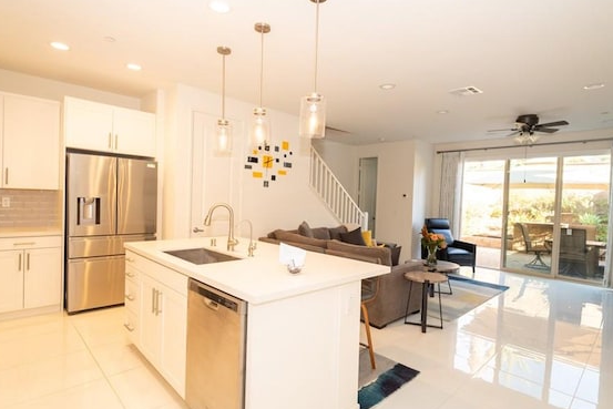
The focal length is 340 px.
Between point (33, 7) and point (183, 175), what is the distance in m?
2.11

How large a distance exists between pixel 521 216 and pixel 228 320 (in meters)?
6.82

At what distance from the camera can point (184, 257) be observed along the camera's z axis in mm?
2822

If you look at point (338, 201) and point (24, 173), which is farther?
point (338, 201)

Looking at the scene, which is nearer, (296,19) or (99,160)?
(296,19)

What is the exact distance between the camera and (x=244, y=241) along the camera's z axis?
11.5 feet

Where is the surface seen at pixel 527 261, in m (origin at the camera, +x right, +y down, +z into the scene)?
(4.40, 1.13, 6.71)

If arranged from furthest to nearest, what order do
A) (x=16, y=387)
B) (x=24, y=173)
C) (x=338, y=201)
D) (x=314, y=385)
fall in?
1. (x=338, y=201)
2. (x=24, y=173)
3. (x=16, y=387)
4. (x=314, y=385)

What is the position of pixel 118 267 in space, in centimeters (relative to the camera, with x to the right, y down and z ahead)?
(-224, 75, 400)

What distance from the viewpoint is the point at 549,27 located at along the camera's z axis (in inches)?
98.6

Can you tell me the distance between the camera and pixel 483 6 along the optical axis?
2.27 meters

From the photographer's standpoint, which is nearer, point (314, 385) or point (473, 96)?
point (314, 385)

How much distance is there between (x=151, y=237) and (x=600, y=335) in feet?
17.3

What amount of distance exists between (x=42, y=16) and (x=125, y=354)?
2.79m

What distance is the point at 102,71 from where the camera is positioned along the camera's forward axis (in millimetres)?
3754

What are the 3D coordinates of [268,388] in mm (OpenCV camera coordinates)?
(-196, 956, 1739)

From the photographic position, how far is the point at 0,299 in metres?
3.44

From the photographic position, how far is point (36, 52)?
332cm

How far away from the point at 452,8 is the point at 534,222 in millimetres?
5712

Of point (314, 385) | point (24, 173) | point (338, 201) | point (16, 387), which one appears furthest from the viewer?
point (338, 201)

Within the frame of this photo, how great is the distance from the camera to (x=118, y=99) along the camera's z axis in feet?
15.2

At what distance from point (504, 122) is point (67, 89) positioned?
630 centimetres

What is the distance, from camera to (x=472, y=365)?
9.60ft
